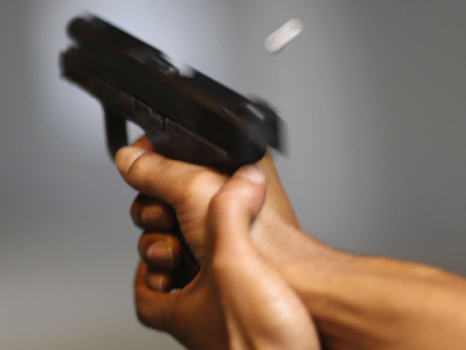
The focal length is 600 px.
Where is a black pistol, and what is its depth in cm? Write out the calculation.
Location: (166, 105)
Edge pixels: (67, 30), (246, 163)
Apparent size = √((246 − 67)² + (163 − 30)²) = 223 px
Physical size ≈ 16.0 cm
Depth = focal length × physical size ÷ apparent size = 600 × 16.0 ÷ 223 = 43.0 cm
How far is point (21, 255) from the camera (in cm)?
61.3
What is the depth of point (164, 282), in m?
0.48
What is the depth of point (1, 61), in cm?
60.9
